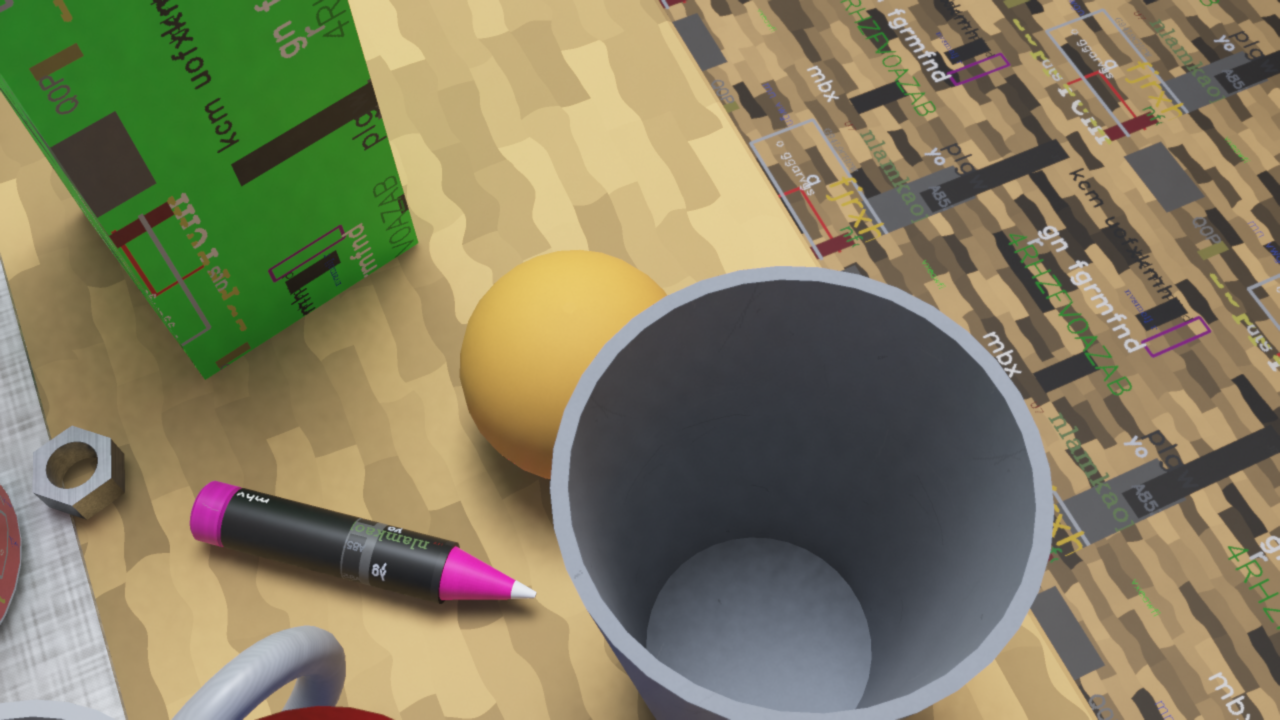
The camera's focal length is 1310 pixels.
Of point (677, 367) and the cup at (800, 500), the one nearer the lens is point (677, 367).
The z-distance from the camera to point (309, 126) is 30.8 centimetres.
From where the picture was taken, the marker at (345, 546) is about 31.6 centimetres away.
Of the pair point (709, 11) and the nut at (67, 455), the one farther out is point (709, 11).
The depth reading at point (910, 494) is 27.6 centimetres.
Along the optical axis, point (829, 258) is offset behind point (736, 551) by 93.9 centimetres.
